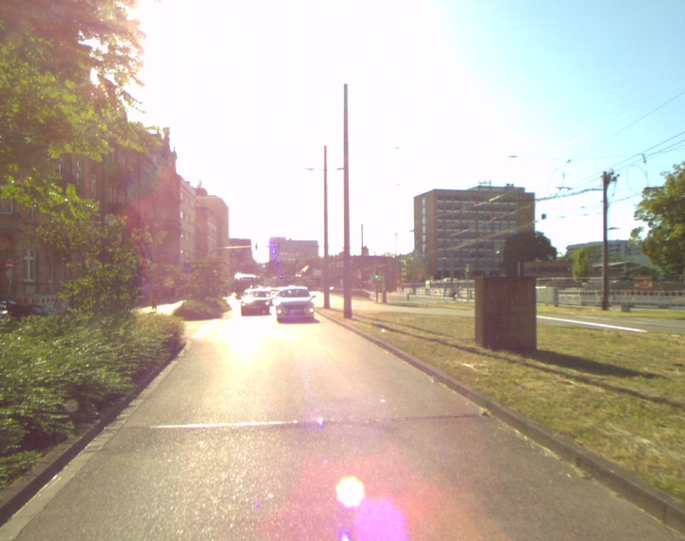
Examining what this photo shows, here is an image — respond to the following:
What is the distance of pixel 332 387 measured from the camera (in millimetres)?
8925

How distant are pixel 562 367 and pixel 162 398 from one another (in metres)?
7.66

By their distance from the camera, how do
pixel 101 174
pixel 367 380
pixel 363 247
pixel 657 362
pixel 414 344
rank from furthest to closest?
pixel 363 247, pixel 101 174, pixel 414 344, pixel 657 362, pixel 367 380

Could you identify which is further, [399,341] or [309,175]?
[309,175]

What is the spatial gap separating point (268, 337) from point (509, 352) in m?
7.35

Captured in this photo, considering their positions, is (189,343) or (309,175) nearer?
(189,343)

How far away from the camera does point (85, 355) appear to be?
697 centimetres

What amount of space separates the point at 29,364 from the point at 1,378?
0.70 meters

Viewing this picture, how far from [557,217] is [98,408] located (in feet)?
105

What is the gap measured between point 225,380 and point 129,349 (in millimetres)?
1830

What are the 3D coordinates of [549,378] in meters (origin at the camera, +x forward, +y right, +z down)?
(9.63, 3.43, 1.85)

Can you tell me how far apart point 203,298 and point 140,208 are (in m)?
25.9

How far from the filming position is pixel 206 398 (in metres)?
7.92

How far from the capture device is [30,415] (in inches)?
192

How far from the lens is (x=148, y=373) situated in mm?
8300

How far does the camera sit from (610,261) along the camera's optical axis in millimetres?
34008

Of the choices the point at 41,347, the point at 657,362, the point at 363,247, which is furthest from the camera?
the point at 363,247

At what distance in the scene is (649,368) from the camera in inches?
446

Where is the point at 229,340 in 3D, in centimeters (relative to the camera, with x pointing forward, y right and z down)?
(1599, -351, 210)

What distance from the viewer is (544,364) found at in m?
11.5

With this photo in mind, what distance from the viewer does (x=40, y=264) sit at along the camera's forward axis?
3202 cm

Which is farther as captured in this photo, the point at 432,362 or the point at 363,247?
the point at 363,247

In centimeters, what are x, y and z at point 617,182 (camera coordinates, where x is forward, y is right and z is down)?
(3400, 1579, -511)
